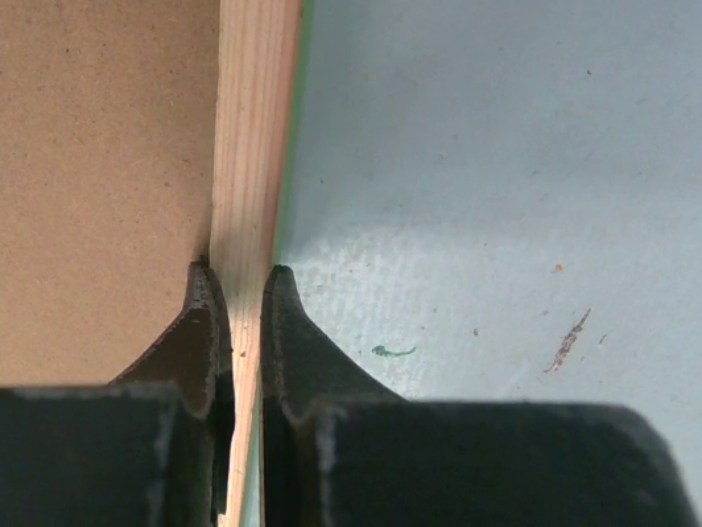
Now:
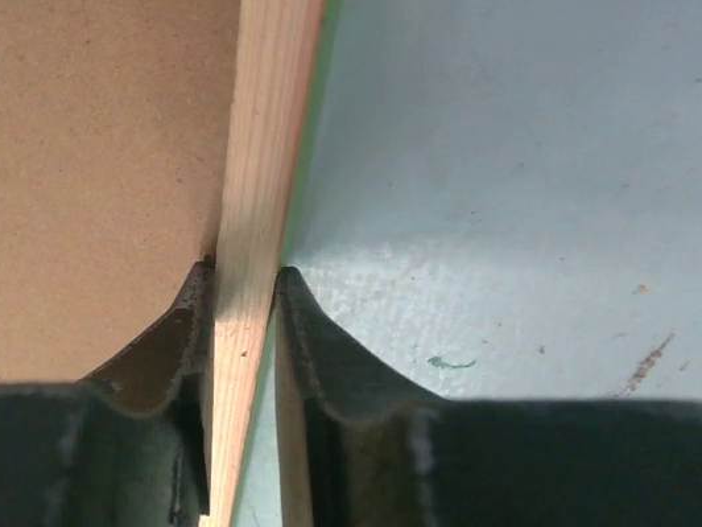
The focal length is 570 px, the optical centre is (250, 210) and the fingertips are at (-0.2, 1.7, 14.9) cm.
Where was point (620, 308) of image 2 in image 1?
[542, 288]
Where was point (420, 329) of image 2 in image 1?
[362, 320]
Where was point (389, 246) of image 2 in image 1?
[327, 241]
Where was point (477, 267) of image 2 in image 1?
[409, 256]
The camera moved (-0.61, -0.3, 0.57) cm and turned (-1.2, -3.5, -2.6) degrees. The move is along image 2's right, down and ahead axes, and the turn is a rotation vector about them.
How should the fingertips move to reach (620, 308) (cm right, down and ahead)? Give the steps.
In image 1: (542, 288)
Lens distortion: small, but the shift is too small to rely on once the turn is undone
Estimated depth ≈ 13.1 cm
Right of the camera = (x - centre x) × depth / focal length = (620 - 250) × 13.1 / 570 = 8.5 cm
Down from the camera = (y - centre y) × depth / focal length = (308 - 210) × 13.1 / 570 = 2.3 cm
From the fingertips = (right, down, depth) - fingertips = (8.5, 2.3, 13.1) - (-0.2, 1.7, 14.9) = (8.7, 0.6, -1.8) cm
Between the fingers? no
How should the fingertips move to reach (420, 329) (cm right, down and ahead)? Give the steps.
In image 1: (362, 320)
Lens distortion: small
Without the rotation = (362, 320) rotated by (1.2, 3.5, 2.6) degrees = (393, 315)
Shift in x = 393 - 420 = -27 px
Pixels from centre = 393 - 250 = 143 px
Depth = (focal length × move right - pixels from centre × move ahead) / shift = (570 × (-0.61) - 143 × 0.57) / (-27) = (-347.7 - 81.51) / (-27) = -429.21 / (-27) = 15.9 cm
Right of the camera = (x - centre x) × depth / focal length = (420 - 250) × 15.9 / 570 = 4.7 cm
Down from the camera = (y - centre y) × depth / focal length = (329 - 210) × 15.9 / 570 = 3.3 cm
From the fingertips = (right, down, depth) - fingertips = (4.7, 3.3, 15.9) - (-0.2, 1.7, 14.9) = (4.9, 1.6, 1.0) cm
Between the fingers? maybe
